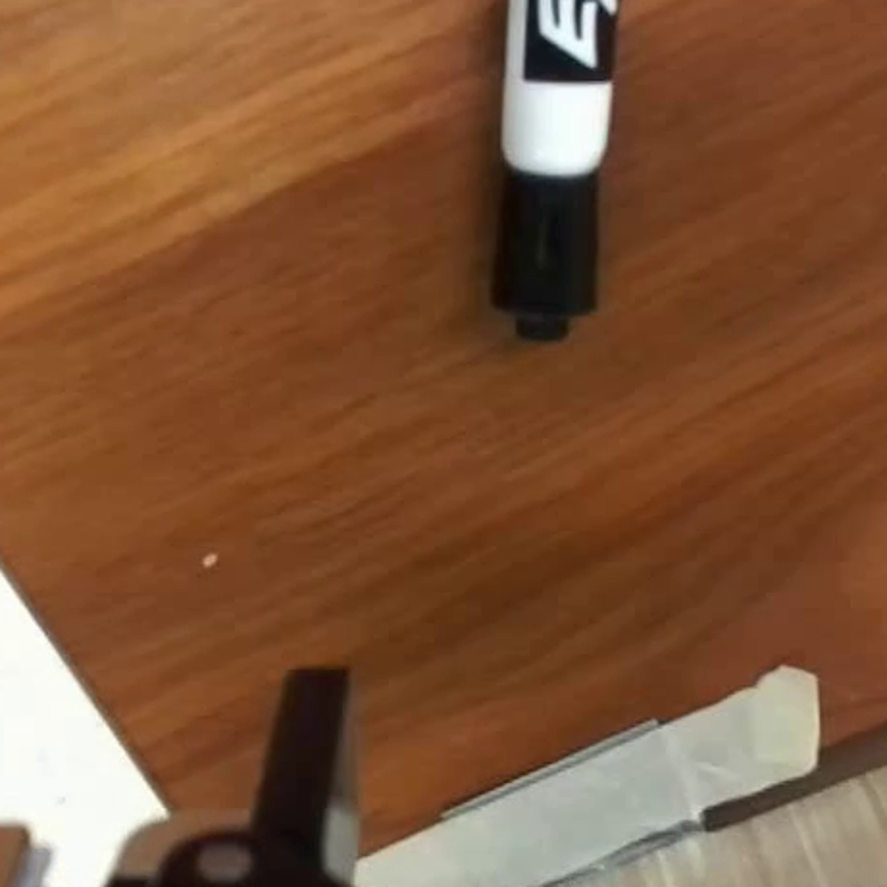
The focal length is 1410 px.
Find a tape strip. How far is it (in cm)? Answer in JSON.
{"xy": [595, 805], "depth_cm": 28.7}
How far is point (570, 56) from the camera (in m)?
0.212
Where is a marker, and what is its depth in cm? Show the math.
Pixel: (566, 45)
Opposite edges: (501, 93), (612, 100)
Apparent size = √((612 − 501)² + (100 − 93)²) = 111 px
Actual size ≈ 1.7 cm
Distance from the camera = focal length × actual size / apparent size = 1410 × 1.7 / 111 = 21.6 cm
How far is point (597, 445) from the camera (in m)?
0.256
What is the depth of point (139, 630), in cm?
26.4
